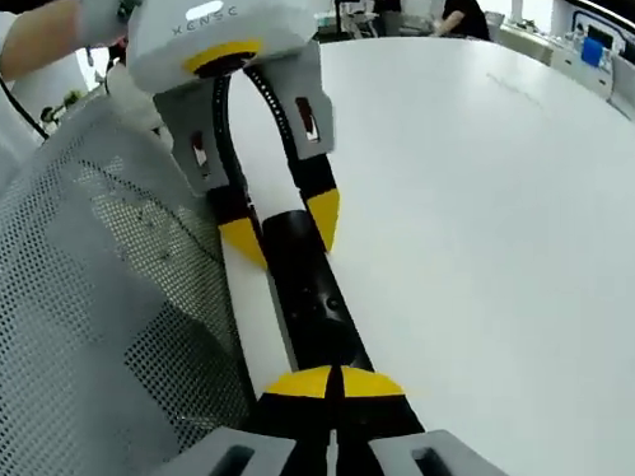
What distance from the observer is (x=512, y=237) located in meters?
0.17

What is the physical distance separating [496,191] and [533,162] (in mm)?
92

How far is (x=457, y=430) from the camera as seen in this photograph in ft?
0.33

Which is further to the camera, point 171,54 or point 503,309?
point 503,309

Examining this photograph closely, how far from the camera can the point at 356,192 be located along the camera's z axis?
8.66 inches

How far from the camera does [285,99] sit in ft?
0.41

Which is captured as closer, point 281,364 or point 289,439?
point 289,439

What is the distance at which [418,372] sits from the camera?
0.415 feet

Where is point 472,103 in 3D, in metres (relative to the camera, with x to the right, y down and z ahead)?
(0.231, -0.202, 0.315)

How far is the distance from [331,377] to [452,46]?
0.94 meters

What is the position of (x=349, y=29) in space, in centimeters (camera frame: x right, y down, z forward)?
(22.9, -166.0, 164.8)

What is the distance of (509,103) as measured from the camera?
315 mm

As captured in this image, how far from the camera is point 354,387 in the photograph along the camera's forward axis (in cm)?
7.9

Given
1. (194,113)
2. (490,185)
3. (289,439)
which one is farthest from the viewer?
(490,185)

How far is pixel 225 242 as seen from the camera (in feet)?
0.68

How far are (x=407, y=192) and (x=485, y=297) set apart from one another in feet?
0.35

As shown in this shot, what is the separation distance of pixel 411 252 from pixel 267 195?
0.13 metres

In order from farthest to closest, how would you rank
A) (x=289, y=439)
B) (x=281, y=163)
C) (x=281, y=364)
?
(x=281, y=163) → (x=281, y=364) → (x=289, y=439)

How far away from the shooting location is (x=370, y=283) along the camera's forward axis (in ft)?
0.55

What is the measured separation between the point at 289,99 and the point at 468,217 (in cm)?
15.8

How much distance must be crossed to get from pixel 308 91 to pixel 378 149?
5.91 inches

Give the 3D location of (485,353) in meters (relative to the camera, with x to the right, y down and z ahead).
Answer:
(0.097, 0.068, 0.123)
